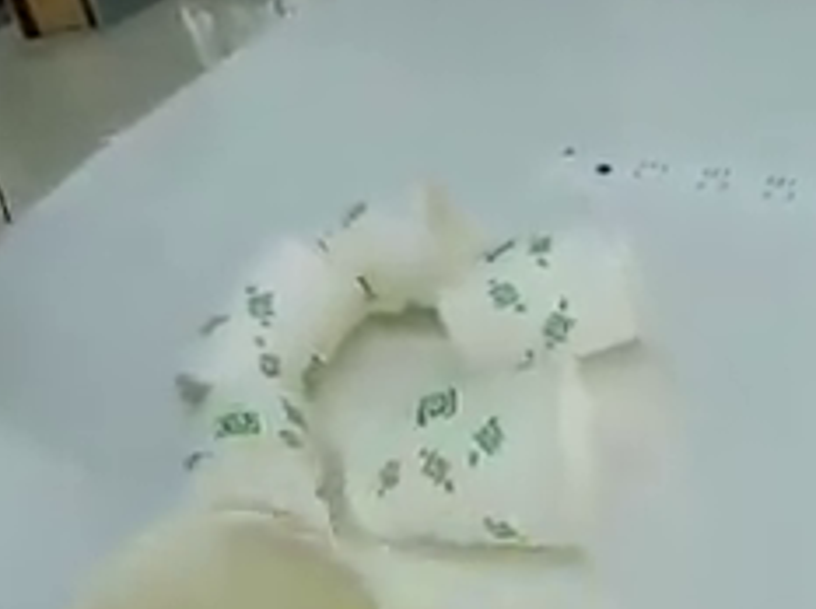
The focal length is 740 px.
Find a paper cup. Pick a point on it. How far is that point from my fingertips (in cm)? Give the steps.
Where the fingertips would meet: pixel (453, 586), depth ≈ 12.8 cm
Paper cup: pixel (551, 292), depth ≈ 30.9 cm
Forward = object depth - fingertip depth = 30.9 - 12.8 = 18.1 cm
Right of the fingertips ≈ 5.7 cm
Down from the fingertips ≈ -5.3 cm
Straight-line distance = √(forward² + right² + down²) = √(18.1² + 5.7² + (-5.3)²) = 19.7 cm
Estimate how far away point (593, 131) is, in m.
0.51
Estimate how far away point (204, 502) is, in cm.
24.9
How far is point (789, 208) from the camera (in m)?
0.39
